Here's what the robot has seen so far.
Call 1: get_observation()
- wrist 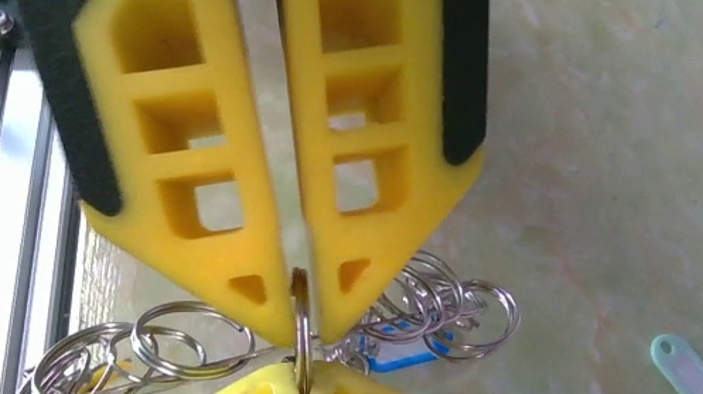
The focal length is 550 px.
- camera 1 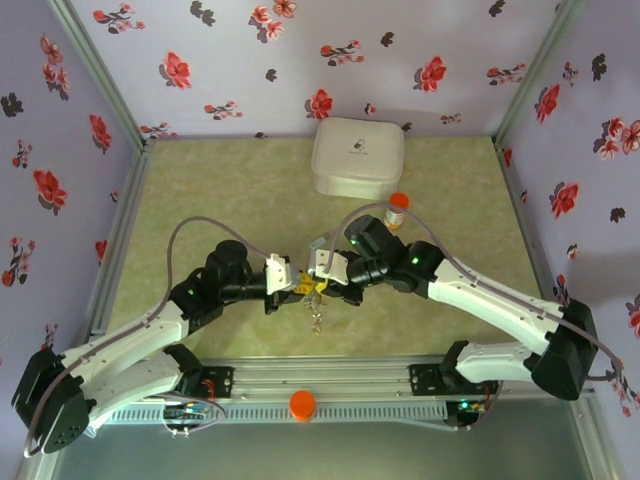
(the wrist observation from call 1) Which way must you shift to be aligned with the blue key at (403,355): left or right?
right
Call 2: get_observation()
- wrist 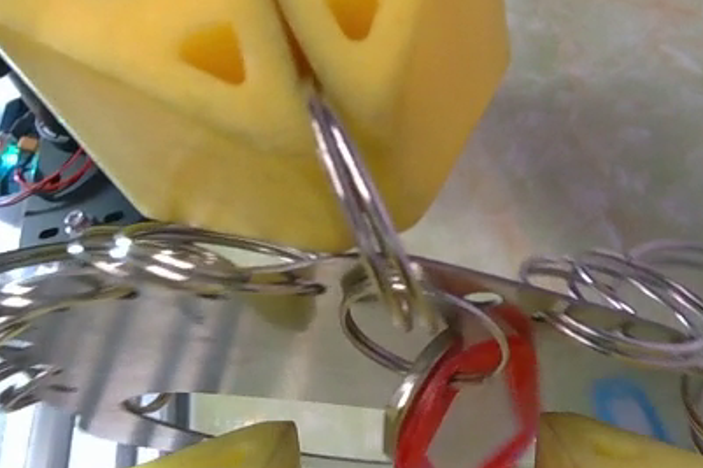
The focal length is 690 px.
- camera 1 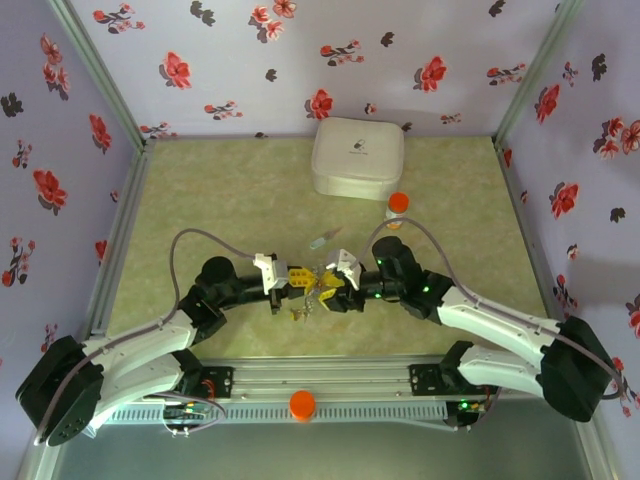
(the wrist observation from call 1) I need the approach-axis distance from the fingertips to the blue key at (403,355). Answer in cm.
roughly 14.0 centimeters
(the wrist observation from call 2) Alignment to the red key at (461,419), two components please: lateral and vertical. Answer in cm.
right by 0.6 centimeters, then up by 0.7 centimeters
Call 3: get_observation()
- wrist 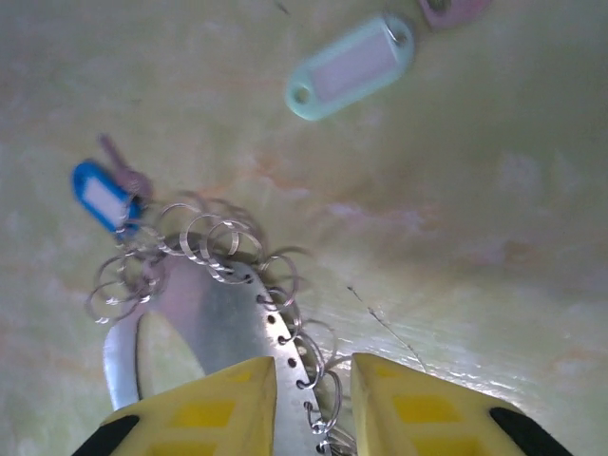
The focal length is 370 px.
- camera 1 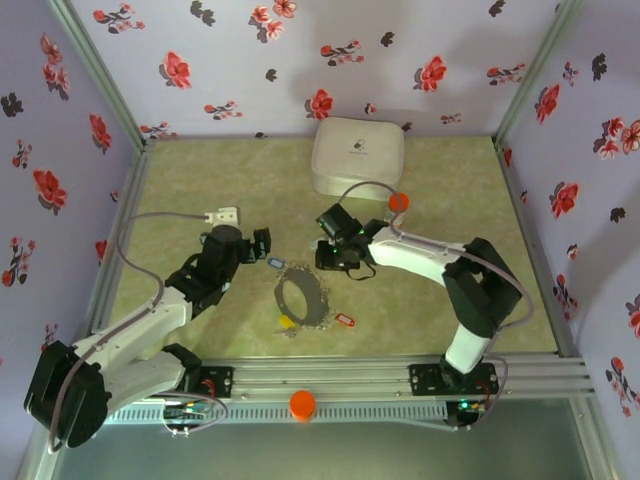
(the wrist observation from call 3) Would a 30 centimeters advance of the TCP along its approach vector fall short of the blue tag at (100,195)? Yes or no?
no
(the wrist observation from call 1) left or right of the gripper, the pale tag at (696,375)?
right
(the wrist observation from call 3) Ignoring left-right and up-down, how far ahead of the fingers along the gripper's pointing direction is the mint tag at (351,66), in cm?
roughly 7.5 centimeters
